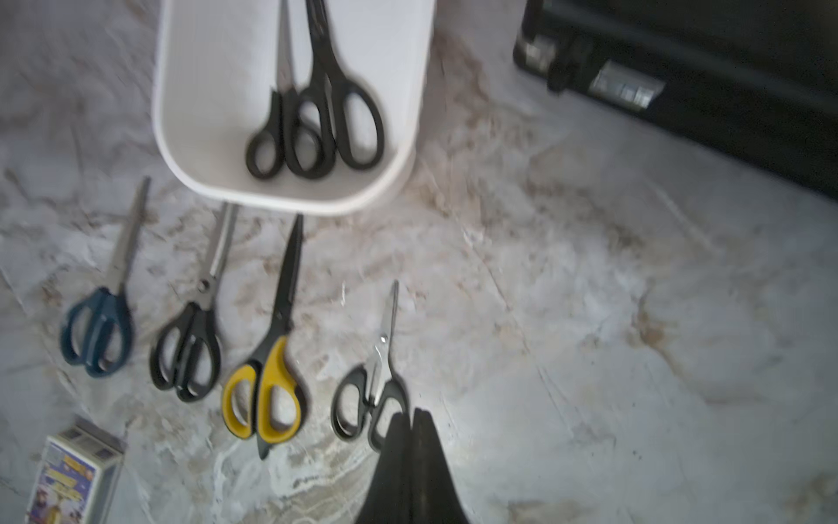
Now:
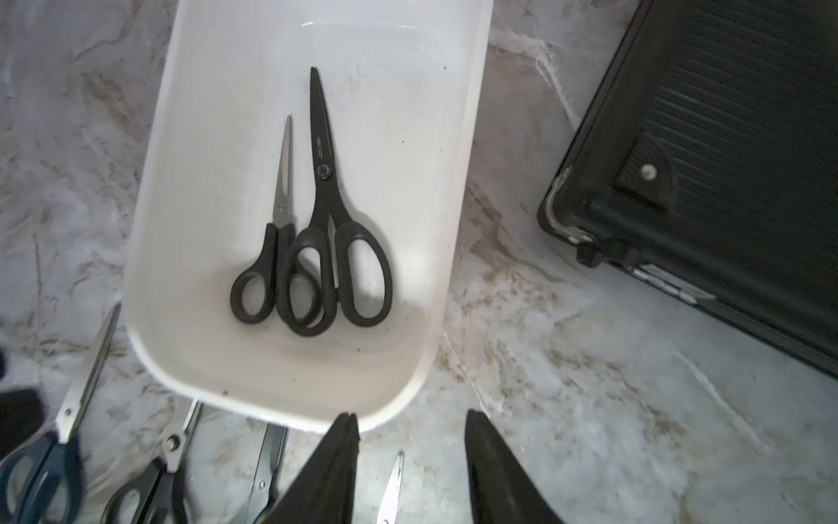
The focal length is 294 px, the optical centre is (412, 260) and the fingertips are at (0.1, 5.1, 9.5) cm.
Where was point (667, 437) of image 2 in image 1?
[629, 250]
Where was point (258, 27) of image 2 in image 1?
out of view
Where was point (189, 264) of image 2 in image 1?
[208, 125]
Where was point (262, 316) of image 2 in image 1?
[274, 171]
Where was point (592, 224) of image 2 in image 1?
[553, 28]
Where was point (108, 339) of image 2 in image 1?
[141, 207]
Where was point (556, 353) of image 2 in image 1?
[531, 185]
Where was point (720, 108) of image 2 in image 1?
out of view
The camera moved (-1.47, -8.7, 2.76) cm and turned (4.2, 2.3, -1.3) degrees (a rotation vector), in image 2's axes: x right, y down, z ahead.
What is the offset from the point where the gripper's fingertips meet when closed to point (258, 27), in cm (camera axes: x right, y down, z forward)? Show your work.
Match in image 1: out of view, so can't triangulate
Depth by eye ≈ 19.6 cm
Right of the camera ≈ -10.3 cm
Down from the camera ≈ -14.5 cm
Offset = (right, down, depth) - fingertips = (-10.3, -14.5, 19.6) - (0.1, 5.1, 9.5) = (-10.4, -19.6, 10.1) cm
Would closing now pinch that exact spot? no
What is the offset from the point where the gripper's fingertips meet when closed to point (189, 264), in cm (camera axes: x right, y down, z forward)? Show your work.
Match in image 1: (208, 125)
Lens distortion: small
Without the rotation = (208, 125) rotated by (-4.2, -2.3, 1.3) degrees = (200, 142)
Parallax in y = 142 - 264 = -122 px
Pixels from centre = 142 - 260 = -118 px
Depth = (focal length × move down - pixels from centre × move ahead) / parallax = (294 × (-8.7) - (-118) × 2.76) / (-122) = (-2557.8 - (-325.68)) / (-122) = -2232.12 / (-122) = 18.3 cm
Right of the camera = (x - centre x) × depth / focal length = (189 - 412) × 18.3 / 294 = -13.9 cm
Down from the camera = (y - centre y) × depth / focal length = (264 - 260) × 18.3 / 294 = 0.2 cm
Offset = (right, down, depth) - fingertips = (-13.9, 0.2, 18.3) - (0.1, 5.1, 9.5) = (-14.0, -4.9, 8.8) cm
Would closing now pinch that exact spot? no
